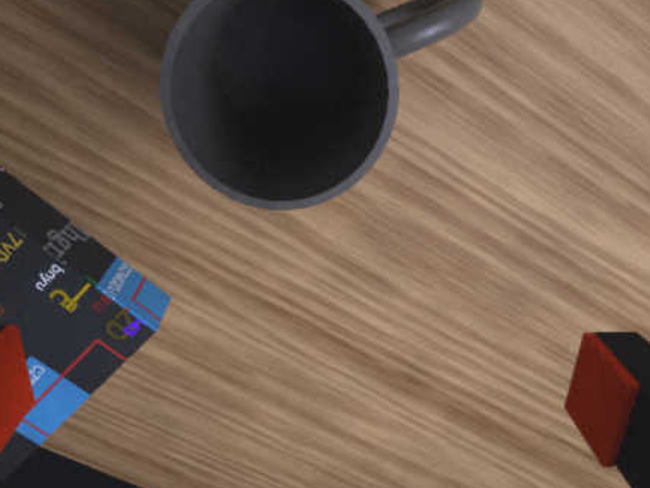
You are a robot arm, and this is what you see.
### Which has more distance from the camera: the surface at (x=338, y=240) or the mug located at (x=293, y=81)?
surface at (x=338, y=240)

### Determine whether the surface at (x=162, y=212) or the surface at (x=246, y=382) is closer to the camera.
surface at (x=162, y=212)

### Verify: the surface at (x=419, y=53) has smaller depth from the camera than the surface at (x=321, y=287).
yes

